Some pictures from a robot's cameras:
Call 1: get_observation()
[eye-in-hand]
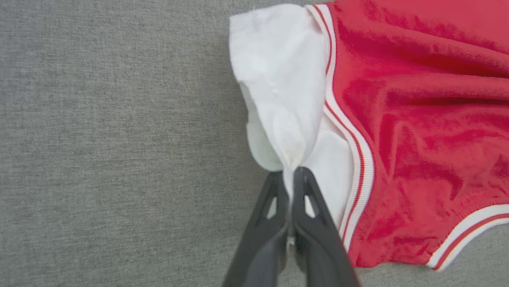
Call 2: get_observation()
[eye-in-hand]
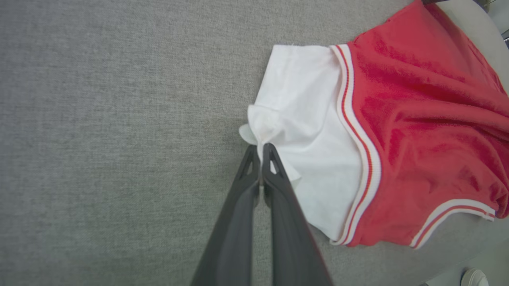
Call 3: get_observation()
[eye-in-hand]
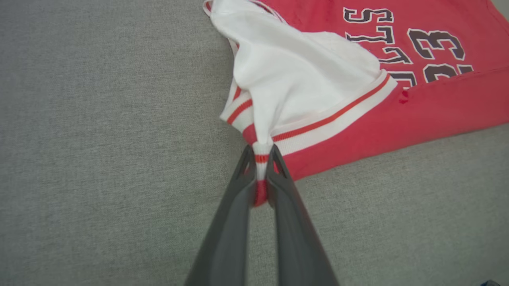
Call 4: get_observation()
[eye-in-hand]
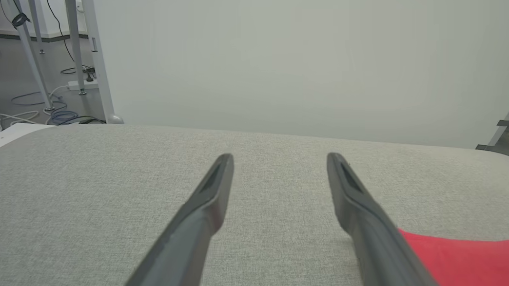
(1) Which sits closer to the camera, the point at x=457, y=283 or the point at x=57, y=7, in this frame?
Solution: The point at x=457, y=283, it seems.
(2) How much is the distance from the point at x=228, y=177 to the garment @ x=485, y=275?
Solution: The distance is about 30.0 cm.
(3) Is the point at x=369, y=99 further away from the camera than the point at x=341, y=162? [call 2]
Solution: Yes
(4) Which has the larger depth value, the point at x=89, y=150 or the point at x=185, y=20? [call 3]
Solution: the point at x=185, y=20
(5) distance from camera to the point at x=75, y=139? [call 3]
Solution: The camera is 14.2 cm from the point at x=75, y=139.
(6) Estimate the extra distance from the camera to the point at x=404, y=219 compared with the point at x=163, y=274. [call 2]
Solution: by 4.9 cm
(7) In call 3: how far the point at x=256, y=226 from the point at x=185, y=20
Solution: roughly 19.5 cm
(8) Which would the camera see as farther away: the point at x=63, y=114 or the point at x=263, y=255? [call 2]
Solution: My answer is the point at x=263, y=255.
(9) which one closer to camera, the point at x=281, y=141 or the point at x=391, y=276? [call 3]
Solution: The nearer one is the point at x=281, y=141.
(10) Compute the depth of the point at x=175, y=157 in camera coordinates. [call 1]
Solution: Depth: 16.2 cm.
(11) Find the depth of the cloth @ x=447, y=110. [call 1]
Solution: It's about 21.9 cm away.
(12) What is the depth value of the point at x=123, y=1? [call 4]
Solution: The camera is 56.2 cm from the point at x=123, y=1.
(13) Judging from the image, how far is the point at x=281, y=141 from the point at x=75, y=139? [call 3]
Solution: I'd say 15.3 cm.
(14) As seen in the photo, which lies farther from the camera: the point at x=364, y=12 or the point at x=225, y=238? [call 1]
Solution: It would be the point at x=364, y=12.
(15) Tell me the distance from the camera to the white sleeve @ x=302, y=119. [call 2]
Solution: 14.2 cm, roughly.
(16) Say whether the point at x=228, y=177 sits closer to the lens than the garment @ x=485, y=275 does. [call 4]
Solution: Yes
